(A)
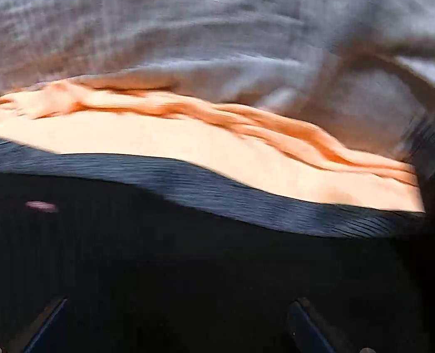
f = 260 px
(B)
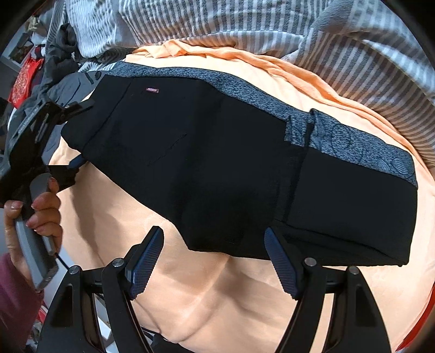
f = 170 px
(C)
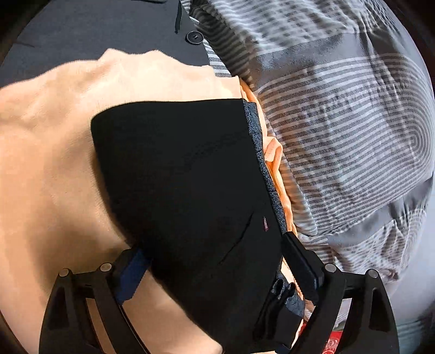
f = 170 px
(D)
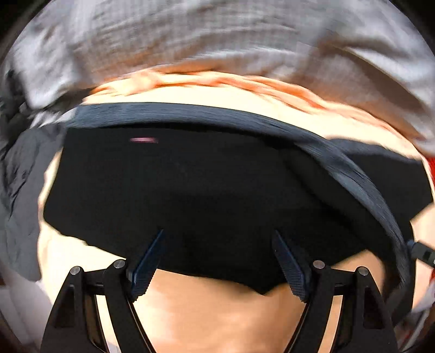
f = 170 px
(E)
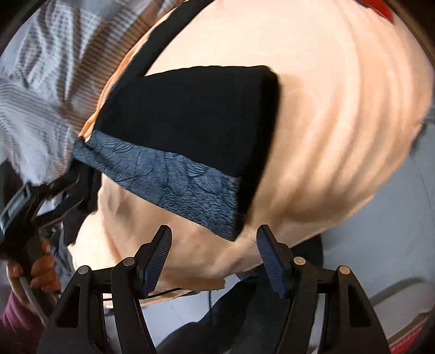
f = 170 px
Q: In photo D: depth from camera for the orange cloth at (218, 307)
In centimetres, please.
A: Approximately 16.7 cm.
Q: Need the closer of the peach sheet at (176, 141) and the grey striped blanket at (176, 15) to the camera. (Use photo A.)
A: The grey striped blanket.
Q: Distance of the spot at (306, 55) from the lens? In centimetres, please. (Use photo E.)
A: Approximately 12.8 cm.
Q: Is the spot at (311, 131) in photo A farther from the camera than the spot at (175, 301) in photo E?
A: No.
